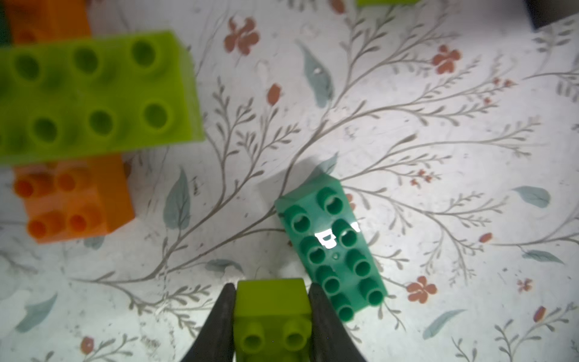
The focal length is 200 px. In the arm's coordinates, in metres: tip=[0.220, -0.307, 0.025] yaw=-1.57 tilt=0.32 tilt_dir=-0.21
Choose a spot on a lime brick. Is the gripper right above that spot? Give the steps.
Lime brick: at (271, 308)
Spot straight below the gripper: (275, 293)
Gap right in the picture ≈ -0.003 m
Gap up in the picture ≈ 0.008 m (measured in the arm's xy plane; from this camera angle, the point appears below the landing spot)
Picture right, in the arm's axes = (cos(yaw), sin(yaw)) = (cos(-1.57), sin(-1.57)) = (0.001, -1.000)
Picture up, in the arm's axes = (-sin(yaw), cos(yaw)) = (1.000, 0.001)
Move = gap right × picture right + gap up × picture up = -0.003 × (0.001, -1.000) + 0.008 × (1.000, 0.001) = (0.008, 0.003) m
New position = tip + move = (0.220, -0.307) + (0.008, 0.003) = (0.228, -0.304) m
Length of the move = √(0.008² + 0.003²) = 0.009 m
Lined up (within 0.02 m)? 0.009 < 0.02, so yes
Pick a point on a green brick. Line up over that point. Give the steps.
Green brick: at (332, 250)
Spot straight below the gripper: (275, 293)
Gap right in the picture ≈ 0.026 m
Gap up in the picture ≈ 0.019 m
Picture right, in the arm's axes = (cos(yaw), sin(yaw)) = (cos(-1.57), sin(-1.57)) = (0.001, -1.000)
Picture up, in the arm's axes = (-sin(yaw), cos(yaw)) = (1.000, 0.001)
Move = gap right × picture right + gap up × picture up = 0.026 × (0.001, -1.000) + 0.019 × (1.000, 0.001) = (0.019, -0.026) m
New position = tip + move = (0.220, -0.307) + (0.019, -0.026) = (0.239, -0.333) m
Length of the move = √(0.019² + (-0.026)²) = 0.032 m
Lined up before the move (within 0.02 m)? 0.032 ≥ 0.02, so no
